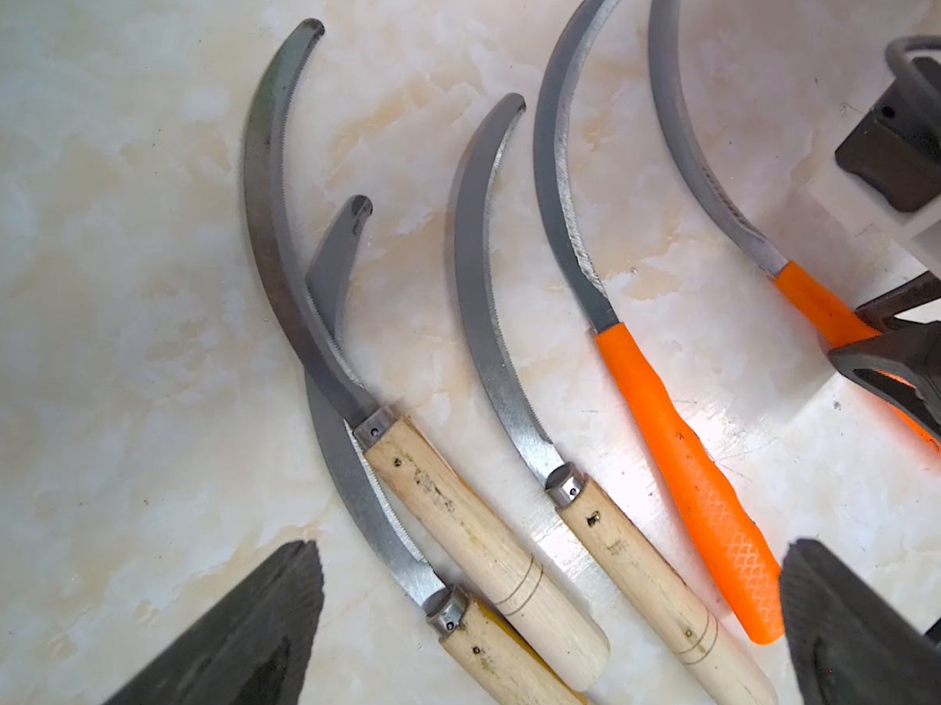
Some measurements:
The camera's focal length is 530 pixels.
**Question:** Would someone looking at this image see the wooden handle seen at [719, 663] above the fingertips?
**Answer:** no

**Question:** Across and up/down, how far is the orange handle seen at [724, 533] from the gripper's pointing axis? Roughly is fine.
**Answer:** right: 8 cm / down: 11 cm

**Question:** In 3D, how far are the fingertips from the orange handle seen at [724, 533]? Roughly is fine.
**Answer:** about 17 cm

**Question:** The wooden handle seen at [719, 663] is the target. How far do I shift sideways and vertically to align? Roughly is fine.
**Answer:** right: 7 cm / down: 15 cm

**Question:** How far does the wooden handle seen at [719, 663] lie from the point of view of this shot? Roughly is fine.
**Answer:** about 22 cm

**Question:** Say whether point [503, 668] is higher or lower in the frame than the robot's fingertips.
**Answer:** lower

